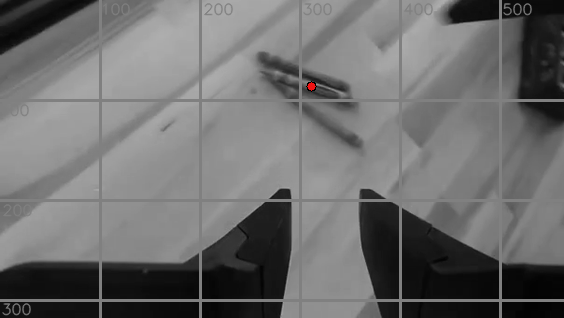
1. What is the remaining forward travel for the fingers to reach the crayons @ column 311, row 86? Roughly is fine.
17 centimeters
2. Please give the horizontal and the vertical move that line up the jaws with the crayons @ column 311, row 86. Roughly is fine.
left: 0 centimeters / up: 2 centimeters
